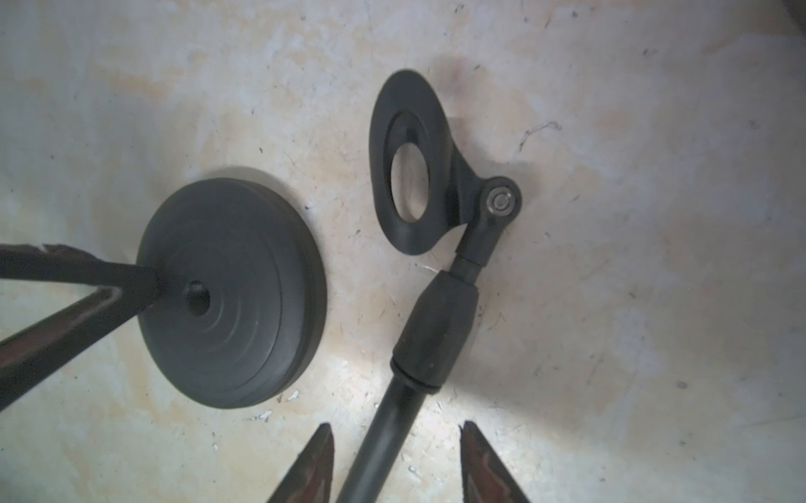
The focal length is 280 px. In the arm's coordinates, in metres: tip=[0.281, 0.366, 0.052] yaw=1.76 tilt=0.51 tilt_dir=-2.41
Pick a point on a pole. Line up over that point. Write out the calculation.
Pole: pixel (435, 321)
Where the gripper would land: (415, 397)
Gap right in the picture: about 0.009 m
Gap up in the picture: about 0.030 m
Picture right, in the arm's axes = (cos(yaw), sin(yaw)) = (cos(1.76), sin(1.76)) = (-0.188, 0.982)
Picture up, in the arm's axes = (-sin(yaw), cos(yaw)) = (-0.982, -0.188)
Move = gap right * picture right + gap up * picture up = 0.009 * (-0.188, 0.982) + 0.030 * (-0.982, -0.188) = (-0.031, 0.003) m
Goal = tip + move = (0.281, 0.366) + (-0.031, 0.003) = (0.250, 0.369) m
Distance to move = sqrt((-0.031)^2 + 0.003^2) = 0.031 m
Lined up already (within 0.02 m)? 0.031 >= 0.02, so no
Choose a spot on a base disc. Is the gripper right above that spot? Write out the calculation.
Base disc: pixel (231, 288)
Where the gripper would land: (415, 397)
Gap right in the picture: about -0.093 m
Gap up in the picture: about 0.039 m
Picture right, in the arm's axes = (cos(yaw), sin(yaw)) = (cos(1.76), sin(1.76)) = (-0.188, 0.982)
Picture up, in the arm's axes = (-sin(yaw), cos(yaw)) = (-0.982, -0.188)
Move = gap right * picture right + gap up * picture up = -0.093 * (-0.188, 0.982) + 0.039 * (-0.982, -0.188) = (-0.021, -0.099) m
Goal = tip + move = (0.281, 0.366) + (-0.021, -0.099) = (0.260, 0.267) m
Distance to move = sqrt((-0.021)^2 + (-0.099)^2) = 0.101 m
Lined up (within 0.02 m)? 0.101 >= 0.02, so no
